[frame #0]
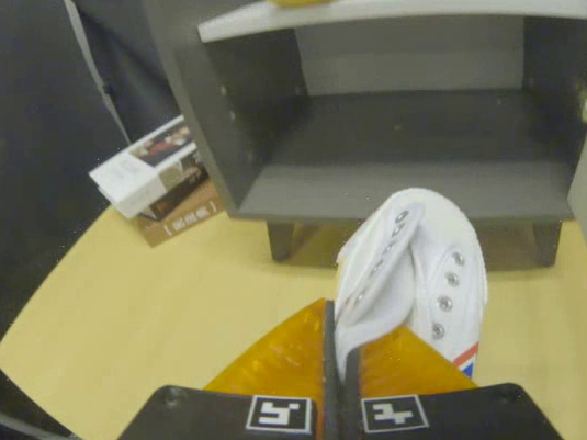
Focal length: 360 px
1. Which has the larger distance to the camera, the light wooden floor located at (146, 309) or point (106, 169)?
Point (106, 169)
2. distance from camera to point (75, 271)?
48.4 cm
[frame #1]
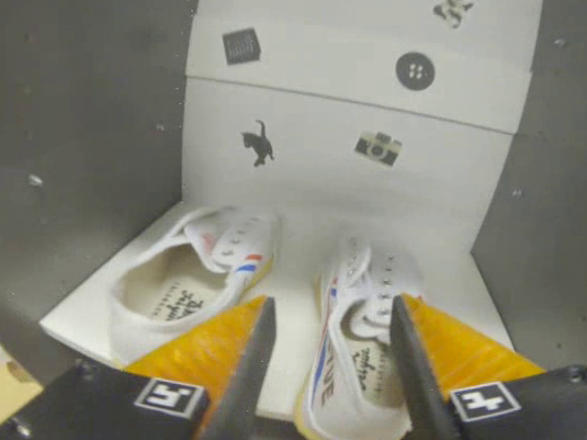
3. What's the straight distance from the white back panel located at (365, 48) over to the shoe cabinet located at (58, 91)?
26.7 cm
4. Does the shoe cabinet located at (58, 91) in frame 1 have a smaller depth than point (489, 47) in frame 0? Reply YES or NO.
YES
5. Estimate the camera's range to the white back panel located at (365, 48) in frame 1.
29.5 cm
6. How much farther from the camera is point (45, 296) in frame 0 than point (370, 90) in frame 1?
13.8 cm
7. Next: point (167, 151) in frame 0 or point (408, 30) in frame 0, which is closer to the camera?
Point (408, 30) in frame 0
